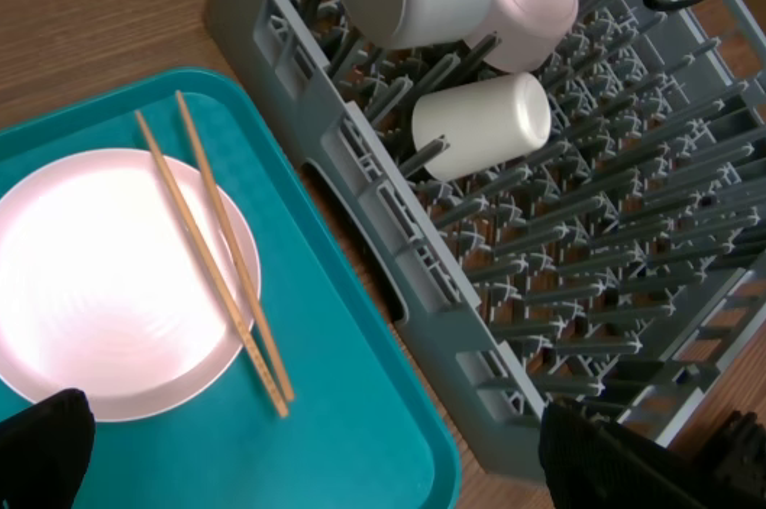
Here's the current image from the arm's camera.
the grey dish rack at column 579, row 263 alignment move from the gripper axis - 24.2 centimeters to the right and 13.0 centimeters down
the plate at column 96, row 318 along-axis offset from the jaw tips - 19.8 centimeters
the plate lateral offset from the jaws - 15.3 centimeters to the left
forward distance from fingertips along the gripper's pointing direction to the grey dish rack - 31.3 centimeters
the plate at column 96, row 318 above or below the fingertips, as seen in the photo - above
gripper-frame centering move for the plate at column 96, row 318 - 15.3 centimeters to the left and 11.3 centimeters down
